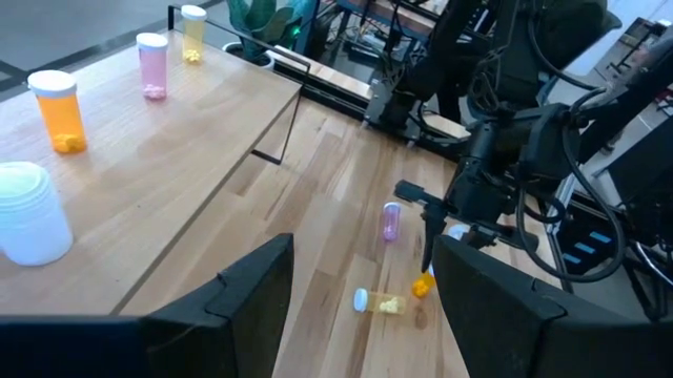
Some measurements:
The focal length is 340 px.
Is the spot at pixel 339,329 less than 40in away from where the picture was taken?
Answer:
Yes.
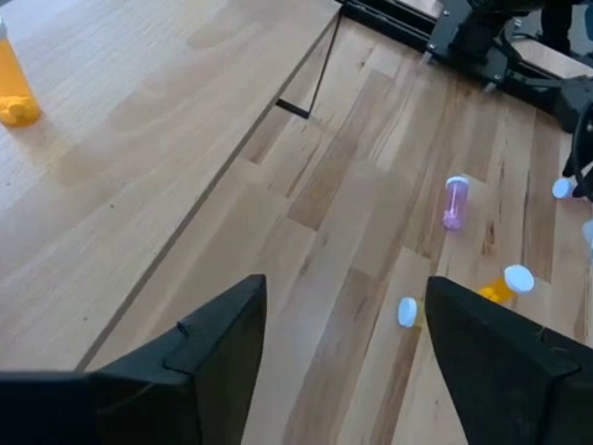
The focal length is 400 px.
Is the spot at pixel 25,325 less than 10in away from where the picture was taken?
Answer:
Yes.
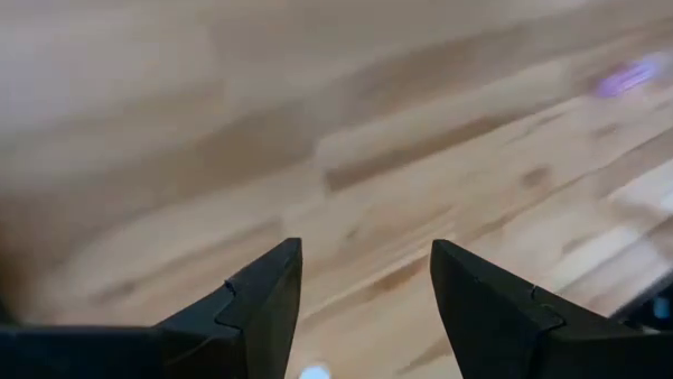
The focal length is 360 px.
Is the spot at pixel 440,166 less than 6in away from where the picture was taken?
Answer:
No.
